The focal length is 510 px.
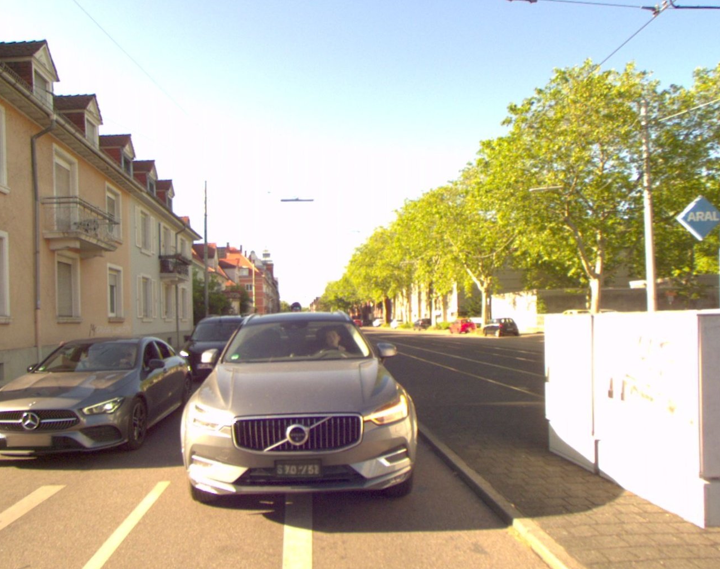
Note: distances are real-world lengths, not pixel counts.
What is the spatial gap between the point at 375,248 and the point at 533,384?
6821cm

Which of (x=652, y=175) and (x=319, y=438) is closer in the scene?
(x=319, y=438)

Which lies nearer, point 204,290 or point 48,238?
point 48,238

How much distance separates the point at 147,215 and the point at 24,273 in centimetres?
1193

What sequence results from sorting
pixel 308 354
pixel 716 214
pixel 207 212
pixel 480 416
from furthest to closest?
1. pixel 207 212
2. pixel 716 214
3. pixel 480 416
4. pixel 308 354

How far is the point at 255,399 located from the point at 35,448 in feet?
9.29

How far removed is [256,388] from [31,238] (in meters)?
12.0

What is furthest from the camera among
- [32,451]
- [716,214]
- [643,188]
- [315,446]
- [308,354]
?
[643,188]

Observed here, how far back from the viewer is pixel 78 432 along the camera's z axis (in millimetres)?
5097

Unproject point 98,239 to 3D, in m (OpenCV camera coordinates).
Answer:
(-9.60, -1.65, 17.48)

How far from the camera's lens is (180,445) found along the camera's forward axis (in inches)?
149

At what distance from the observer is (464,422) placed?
25.0 feet

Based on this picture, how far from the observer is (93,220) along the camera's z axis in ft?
48.3

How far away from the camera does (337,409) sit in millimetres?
3873

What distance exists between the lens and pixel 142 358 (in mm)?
7291

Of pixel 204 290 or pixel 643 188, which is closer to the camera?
pixel 643 188

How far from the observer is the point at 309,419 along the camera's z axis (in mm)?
3635

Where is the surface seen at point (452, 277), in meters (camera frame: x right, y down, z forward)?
(8.43, -0.54, 51.46)

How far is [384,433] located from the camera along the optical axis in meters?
3.74

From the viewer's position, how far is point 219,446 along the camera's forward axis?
11.4ft

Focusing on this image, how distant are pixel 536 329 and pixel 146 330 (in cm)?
3229

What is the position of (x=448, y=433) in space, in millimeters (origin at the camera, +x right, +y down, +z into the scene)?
(1122, 2018, 6876)

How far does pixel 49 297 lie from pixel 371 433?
1374 centimetres
